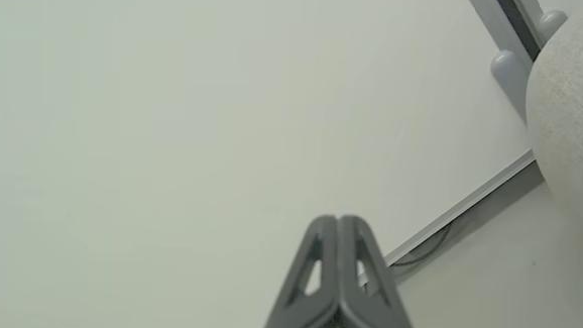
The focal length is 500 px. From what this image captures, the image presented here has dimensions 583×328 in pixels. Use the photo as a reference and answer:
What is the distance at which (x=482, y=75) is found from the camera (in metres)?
0.695

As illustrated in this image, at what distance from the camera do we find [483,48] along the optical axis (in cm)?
68.1

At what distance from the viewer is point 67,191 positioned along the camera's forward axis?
729 mm

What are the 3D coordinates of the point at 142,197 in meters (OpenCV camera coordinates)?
(-0.215, 0.050, 0.739)

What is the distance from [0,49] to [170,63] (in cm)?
20.4

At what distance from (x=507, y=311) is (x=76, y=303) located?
0.664m

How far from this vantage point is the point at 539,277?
0.659 m

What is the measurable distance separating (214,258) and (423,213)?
341 mm

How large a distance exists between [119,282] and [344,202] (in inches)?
14.80

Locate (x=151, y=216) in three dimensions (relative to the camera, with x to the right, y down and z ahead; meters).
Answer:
(-0.206, 0.079, 0.752)

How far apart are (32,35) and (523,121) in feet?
2.231

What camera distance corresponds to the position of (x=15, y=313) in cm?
80.6

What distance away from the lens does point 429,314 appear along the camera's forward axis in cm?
75.7

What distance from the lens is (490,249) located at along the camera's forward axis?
0.765 meters

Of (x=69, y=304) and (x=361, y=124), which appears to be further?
(x=69, y=304)

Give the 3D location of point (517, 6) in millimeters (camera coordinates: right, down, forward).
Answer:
(311, -217, 667)

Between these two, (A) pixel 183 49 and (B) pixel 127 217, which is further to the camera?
(B) pixel 127 217

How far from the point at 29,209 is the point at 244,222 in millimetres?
303

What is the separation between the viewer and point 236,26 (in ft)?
2.142

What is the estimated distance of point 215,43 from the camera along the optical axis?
2.164 ft

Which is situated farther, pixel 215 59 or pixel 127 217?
pixel 127 217
